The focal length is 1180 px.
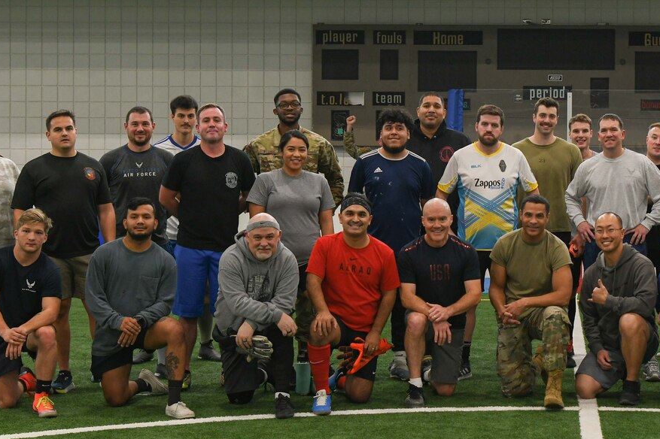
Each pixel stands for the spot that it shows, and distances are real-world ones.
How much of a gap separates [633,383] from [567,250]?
0.97 meters

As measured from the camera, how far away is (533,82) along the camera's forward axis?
15.1 m

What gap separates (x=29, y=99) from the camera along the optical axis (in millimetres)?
16376

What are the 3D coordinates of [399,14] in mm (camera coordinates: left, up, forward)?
(-916, 2719, 15599)

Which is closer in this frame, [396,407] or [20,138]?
[396,407]

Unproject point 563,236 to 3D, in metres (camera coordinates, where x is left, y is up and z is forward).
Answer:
(-1.65, -0.12, 8.24)

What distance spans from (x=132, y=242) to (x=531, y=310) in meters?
2.46

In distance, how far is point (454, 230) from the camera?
848cm

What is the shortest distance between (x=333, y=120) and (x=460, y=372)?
8.24 meters

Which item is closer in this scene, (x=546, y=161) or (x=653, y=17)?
(x=546, y=161)

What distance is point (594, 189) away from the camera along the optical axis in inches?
311

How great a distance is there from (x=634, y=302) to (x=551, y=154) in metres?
1.57

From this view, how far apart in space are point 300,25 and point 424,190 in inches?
322

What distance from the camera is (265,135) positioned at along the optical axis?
848 cm

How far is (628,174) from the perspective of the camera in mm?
7828

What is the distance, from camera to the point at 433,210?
7.31 meters

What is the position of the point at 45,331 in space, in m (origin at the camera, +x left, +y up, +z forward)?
(1.68, -0.67, 7.40)

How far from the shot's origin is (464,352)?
789cm

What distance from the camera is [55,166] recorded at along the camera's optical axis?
7969 mm

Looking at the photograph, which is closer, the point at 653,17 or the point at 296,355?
the point at 296,355

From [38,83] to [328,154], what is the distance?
908 cm
